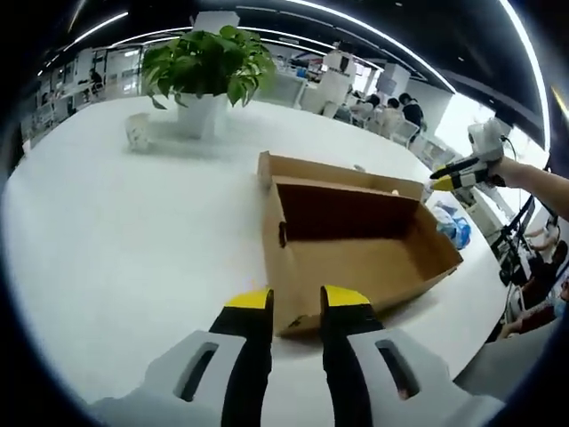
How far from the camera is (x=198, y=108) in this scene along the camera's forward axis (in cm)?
36.7

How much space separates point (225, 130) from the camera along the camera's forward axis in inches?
19.96

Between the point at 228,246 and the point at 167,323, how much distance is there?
0.13 m

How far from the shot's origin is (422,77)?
13.638 ft

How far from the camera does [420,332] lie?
194 millimetres

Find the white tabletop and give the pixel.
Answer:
(116, 231)

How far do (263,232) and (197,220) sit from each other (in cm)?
10.2

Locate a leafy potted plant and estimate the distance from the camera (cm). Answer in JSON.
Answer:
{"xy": [206, 76], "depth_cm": 30.0}

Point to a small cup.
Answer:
[138,132]

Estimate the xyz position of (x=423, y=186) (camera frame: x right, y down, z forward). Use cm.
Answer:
(26.2, -4.1, 31.3)

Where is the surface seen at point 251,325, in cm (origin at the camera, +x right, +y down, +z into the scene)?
(-1.9, 5.3, 7.1)

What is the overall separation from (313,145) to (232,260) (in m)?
0.46

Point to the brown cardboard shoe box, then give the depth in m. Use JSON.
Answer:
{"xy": [356, 245], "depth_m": 0.299}

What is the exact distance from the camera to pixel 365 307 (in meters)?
0.07

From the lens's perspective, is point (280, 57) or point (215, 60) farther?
point (280, 57)

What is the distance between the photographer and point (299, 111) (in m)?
0.91

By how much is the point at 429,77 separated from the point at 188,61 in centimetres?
699.9

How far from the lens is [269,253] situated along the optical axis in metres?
0.21

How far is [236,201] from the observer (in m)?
0.30

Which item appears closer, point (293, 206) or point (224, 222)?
point (293, 206)

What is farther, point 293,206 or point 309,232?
point 309,232
